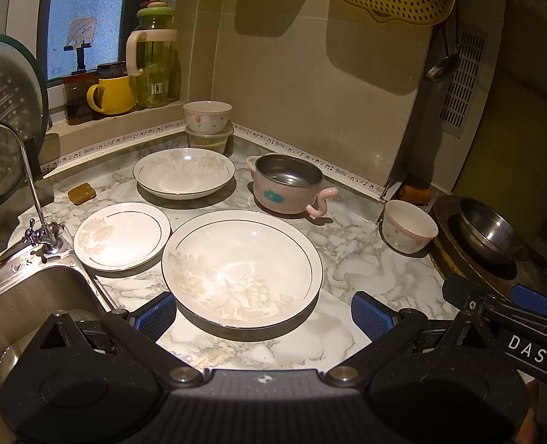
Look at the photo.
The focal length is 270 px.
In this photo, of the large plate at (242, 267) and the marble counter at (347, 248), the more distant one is the marble counter.
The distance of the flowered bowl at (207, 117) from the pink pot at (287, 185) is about twenty-five centimetres.
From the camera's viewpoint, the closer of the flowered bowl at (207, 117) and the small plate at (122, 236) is the small plate.
